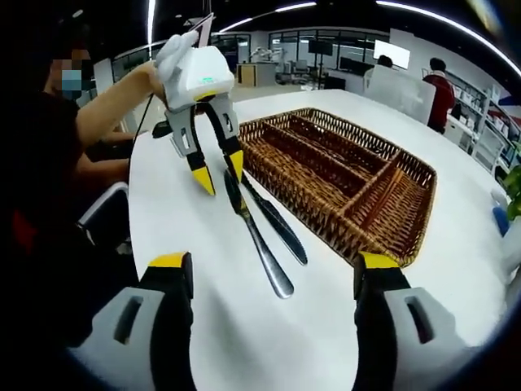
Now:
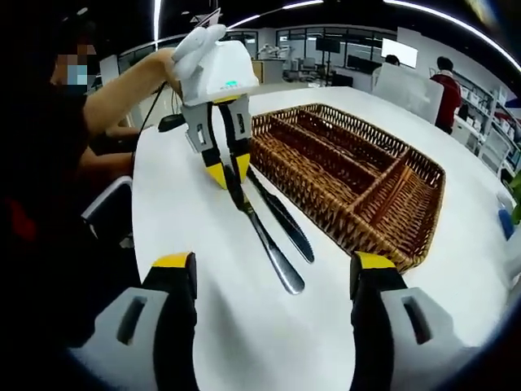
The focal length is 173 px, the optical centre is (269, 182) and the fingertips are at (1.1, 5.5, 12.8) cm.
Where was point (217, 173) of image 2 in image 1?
[203, 177]
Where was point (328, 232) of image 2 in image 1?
[320, 235]
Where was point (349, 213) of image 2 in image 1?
[340, 217]
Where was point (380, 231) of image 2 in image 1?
[371, 233]
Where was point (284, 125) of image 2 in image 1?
[276, 131]
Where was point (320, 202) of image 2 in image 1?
[312, 206]
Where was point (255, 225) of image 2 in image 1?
[250, 229]
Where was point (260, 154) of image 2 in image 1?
[253, 160]
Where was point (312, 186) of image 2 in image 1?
[303, 191]
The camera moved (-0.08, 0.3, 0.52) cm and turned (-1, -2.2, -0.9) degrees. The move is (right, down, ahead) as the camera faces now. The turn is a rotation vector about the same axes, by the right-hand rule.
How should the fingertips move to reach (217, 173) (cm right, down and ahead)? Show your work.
In image 1: (203, 177)
Lens distortion: small
Corrected for the turn = (203, 177) rotated by (1, 2.2, 0.9) degrees = (211, 173)
Shift in x = 211 - 217 = -6 px, too small to triangulate
Depth ≈ 22.0 cm
Right of the camera = (x - centre x) * depth / focal length = (217 - 269) * 22.0 / 173 = -6.6 cm
Down from the camera = (y - centre y) * depth / focal length = (173 - 182) * 22.0 / 173 = -1.1 cm
Offset = (right, down, depth) - fingertips = (-6.6, -1.1, 22.0) - (1.1, 5.5, 12.8) = (-7.7, -6.6, 9.2) cm
Would closing now pinch that exact spot? no
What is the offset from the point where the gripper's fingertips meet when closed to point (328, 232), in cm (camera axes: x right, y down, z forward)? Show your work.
In image 1: (320, 235)
Lens distortion: small
Corrected for the turn = (320, 235) rotated by (1, 2.2, 0.9) degrees = (326, 233)
Shift in x = 326 - 328 = -2 px, too small to triangulate
Depth ≈ 18.3 cm
Right of the camera ≈ 6.8 cm
Down from the camera ≈ 5.7 cm
Offset = (right, down, depth) - fingertips = (6.8, 5.7, 18.3) - (1.1, 5.5, 12.8) = (5.7, 0.2, 5.5) cm
Would closing now pinch that exact spot? no
